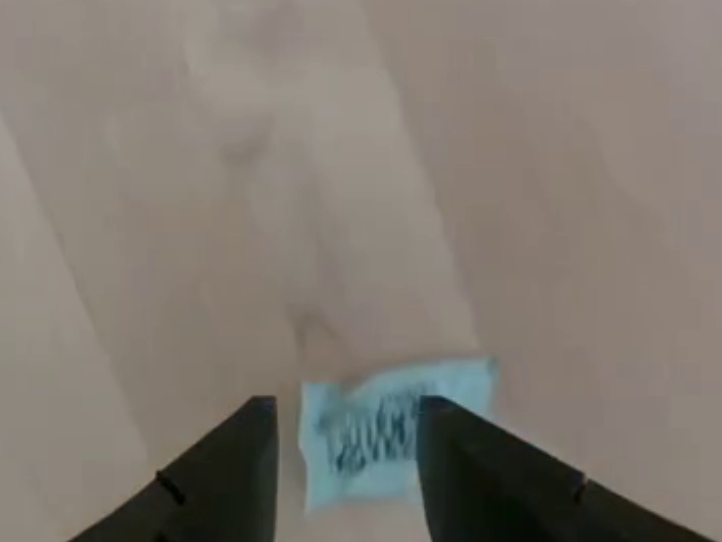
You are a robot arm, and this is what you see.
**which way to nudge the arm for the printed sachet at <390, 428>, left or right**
It's right for the printed sachet at <390, 428>.

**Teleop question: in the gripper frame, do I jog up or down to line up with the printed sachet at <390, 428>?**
Go down.

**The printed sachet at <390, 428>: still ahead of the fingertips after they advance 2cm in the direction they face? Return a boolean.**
true

